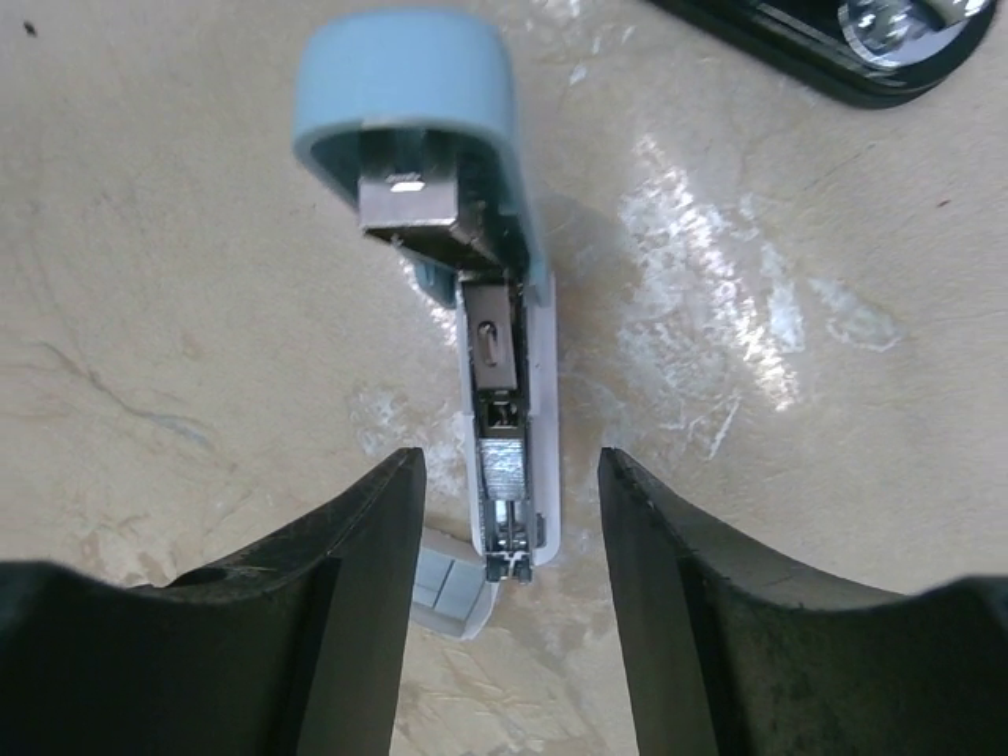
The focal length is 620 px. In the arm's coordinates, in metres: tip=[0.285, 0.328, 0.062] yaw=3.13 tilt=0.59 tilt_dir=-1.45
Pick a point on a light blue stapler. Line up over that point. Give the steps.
Light blue stapler: at (403, 114)
Going straight down, the gripper lands at: (519, 424)
Gap right in the image ≈ -0.007 m
Gap up in the image ≈ 0.070 m
Image right, in the arm's axes = (cos(yaw), sin(yaw)) = (cos(3.13), sin(3.13)) = (-1.000, 0.012)
Image up, in the arm's axes = (-sin(yaw), cos(yaw)) = (-0.012, -1.000)
Move = gap right × image right + gap up × image up = -0.007 × (-1.000, 0.012) + 0.070 × (-0.012, -1.000) = (0.006, -0.070) m
Target = tip + move = (0.285, 0.328) + (0.006, -0.070) = (0.291, 0.258) m
Distance to move = √(0.006² + (-0.070)²) = 0.070 m
Already lined up (within 0.02 m)? 0.070 ≥ 0.02, so no
